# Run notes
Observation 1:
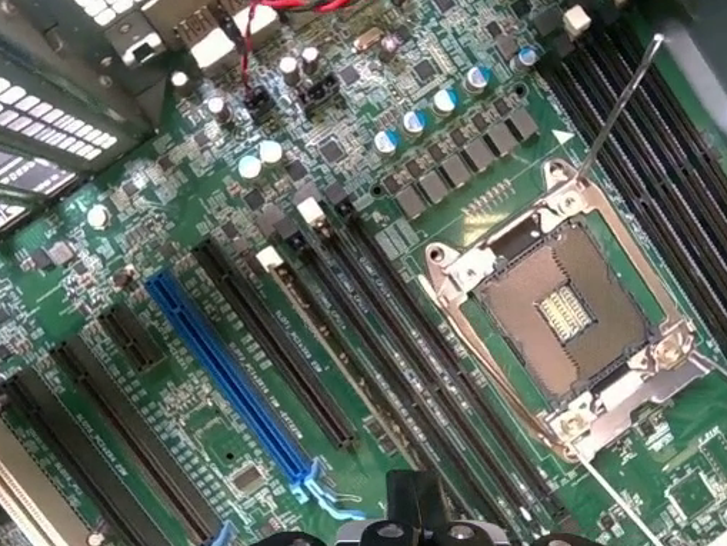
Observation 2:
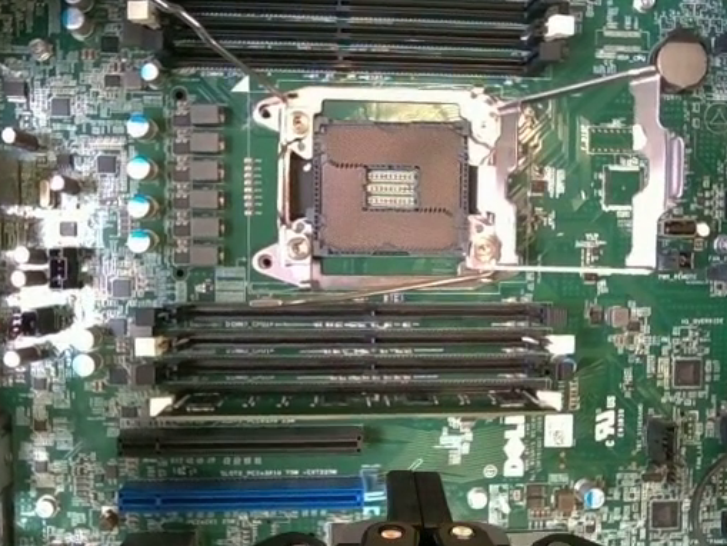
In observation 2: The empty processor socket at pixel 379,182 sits 216 mm from the camera.
